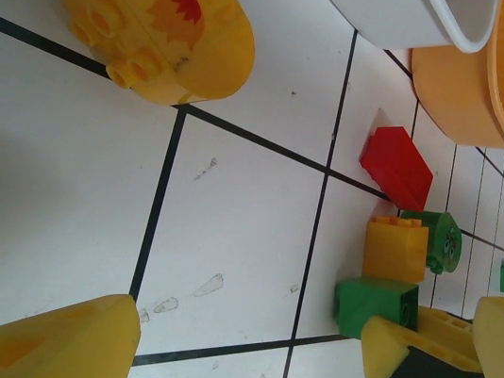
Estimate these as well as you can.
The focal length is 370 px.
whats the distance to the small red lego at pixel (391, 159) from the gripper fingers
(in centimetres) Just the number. 15.9
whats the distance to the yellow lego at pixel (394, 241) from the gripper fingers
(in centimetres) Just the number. 16.5
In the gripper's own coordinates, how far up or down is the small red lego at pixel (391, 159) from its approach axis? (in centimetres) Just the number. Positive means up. -2.2
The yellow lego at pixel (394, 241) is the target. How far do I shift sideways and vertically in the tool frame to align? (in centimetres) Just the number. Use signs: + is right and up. (6.0, -7.5)
